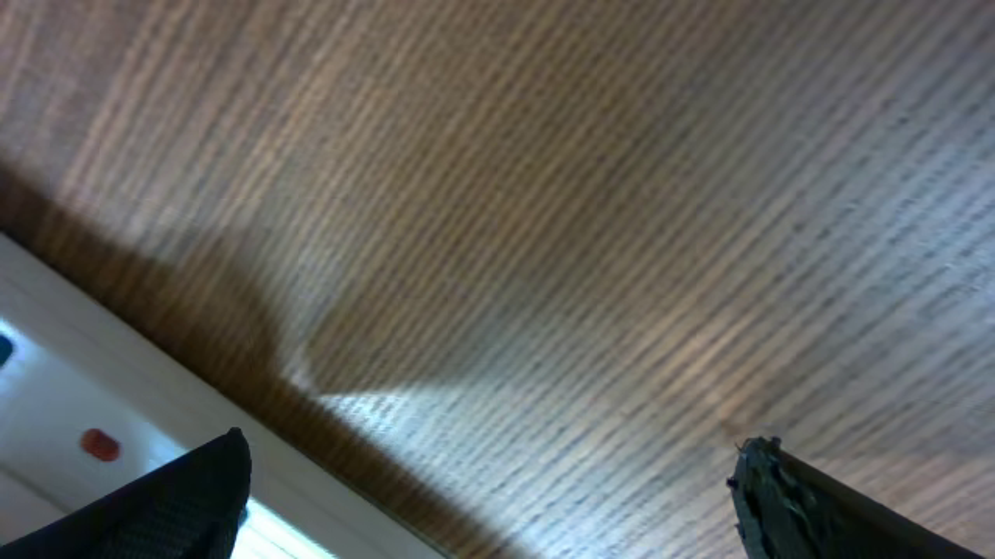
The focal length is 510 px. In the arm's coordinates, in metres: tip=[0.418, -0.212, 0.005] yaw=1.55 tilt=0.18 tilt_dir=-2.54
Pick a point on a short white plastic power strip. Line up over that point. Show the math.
Short white plastic power strip: at (87, 379)
Where the gripper would land: (500, 416)
Gap right in the image ~ -0.079 m
Gap up in the image ~ 0.013 m
Image right, in the arm's axes = (cos(yaw), sin(yaw)) = (cos(1.55), sin(1.55)) = (0.021, 1.000)
Image up, in the arm's axes = (-sin(yaw), cos(yaw)) = (-1.000, 0.021)
Move = gap right * image right + gap up * image up = -0.079 * (0.021, 1.000) + 0.013 * (-1.000, 0.021) = (-0.015, -0.079) m
Target = tip + move = (0.418, -0.212) + (-0.015, -0.079) = (0.403, -0.291) m
Length of the move = sqrt((-0.015)**2 + (-0.079)**2) = 0.080 m
Lined up already (within 0.02 m)? 0.080 >= 0.02, so no
